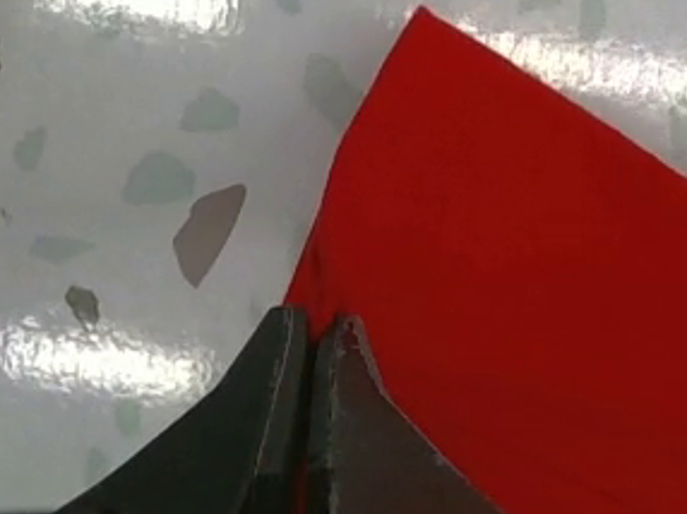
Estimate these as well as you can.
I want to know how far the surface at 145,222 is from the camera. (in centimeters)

23.1 cm

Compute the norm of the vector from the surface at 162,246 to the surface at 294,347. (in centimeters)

11.6 cm

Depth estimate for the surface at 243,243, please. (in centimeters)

23.2 cm

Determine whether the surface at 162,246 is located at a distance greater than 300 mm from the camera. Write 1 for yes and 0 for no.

0

